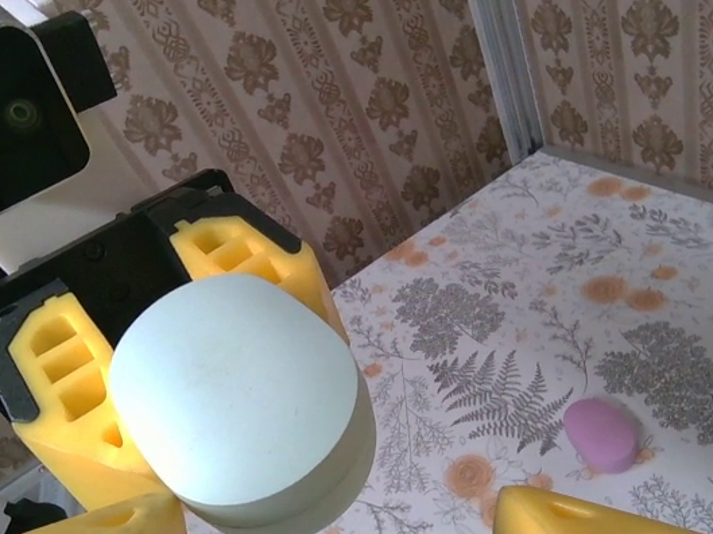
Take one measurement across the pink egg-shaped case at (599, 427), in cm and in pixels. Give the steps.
True span ≈ 5.9 cm
Endpoints: (579, 401), (630, 465)
Apparent span = √((630 - 579)² + (465 - 401)²) = 82 px
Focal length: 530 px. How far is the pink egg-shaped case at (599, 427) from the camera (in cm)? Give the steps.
Depth = focal length × true span / apparent span = 530 × 5.9 / 82 = 38.1 cm
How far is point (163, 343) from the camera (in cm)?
10.4
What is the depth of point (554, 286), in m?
0.559
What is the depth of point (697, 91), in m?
0.539
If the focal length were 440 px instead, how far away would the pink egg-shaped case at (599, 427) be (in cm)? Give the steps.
Depth = focal length × true span / apparent span = 440 × 5.9 / 82 = 31.7 cm
